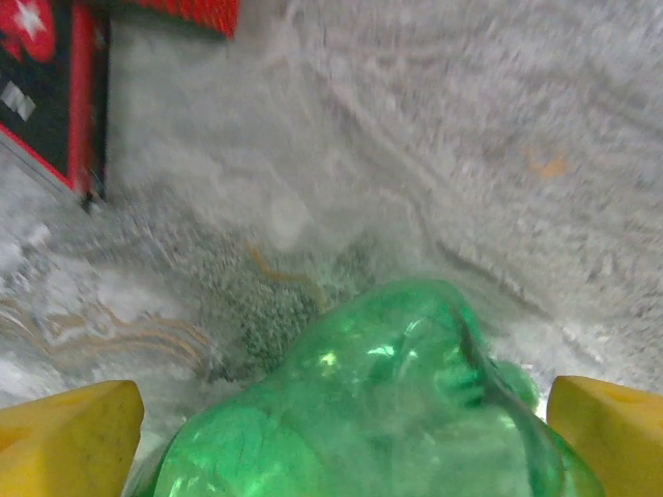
Prompt: how far ahead along the gripper direction is the green bottle at <394, 415>
Answer in cm.
Response: 0.7cm

Prompt: To center the green bottle at <394, 415> on the gripper's axis, what sideways and vertical motion is required? Answer in cm.
Response: 1.3cm right; 1.2cm down

